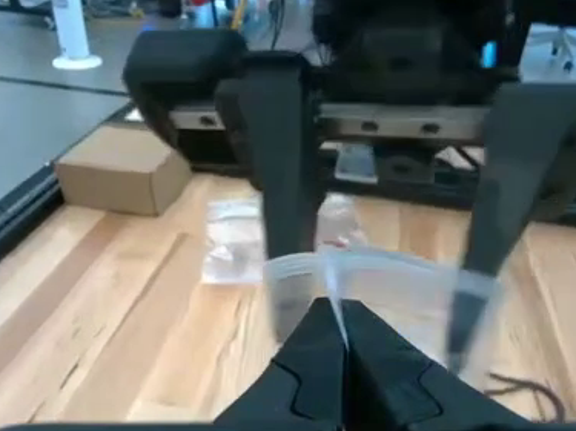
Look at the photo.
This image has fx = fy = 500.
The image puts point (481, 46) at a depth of 159 mm.
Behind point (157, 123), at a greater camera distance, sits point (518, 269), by 298 mm.
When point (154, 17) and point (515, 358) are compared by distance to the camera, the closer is point (515, 358).
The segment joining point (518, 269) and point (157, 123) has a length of 415 mm.
